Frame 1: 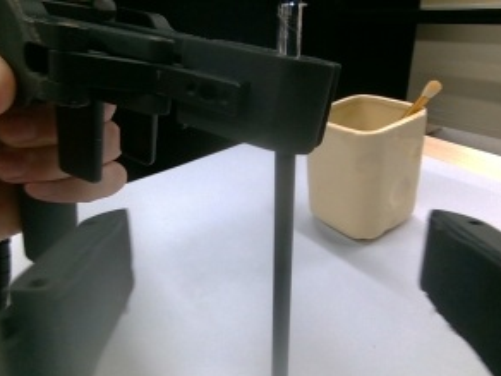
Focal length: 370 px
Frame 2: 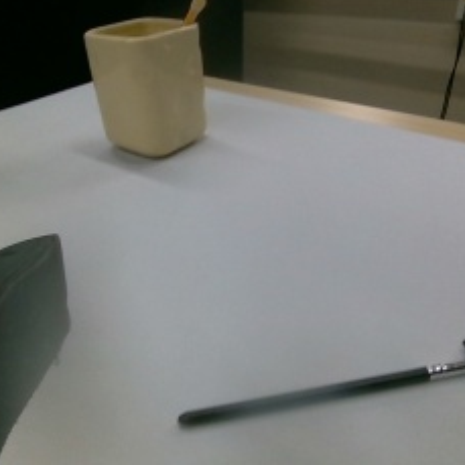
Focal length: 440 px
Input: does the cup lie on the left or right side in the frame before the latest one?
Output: Right.
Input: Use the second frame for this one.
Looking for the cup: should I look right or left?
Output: Left.
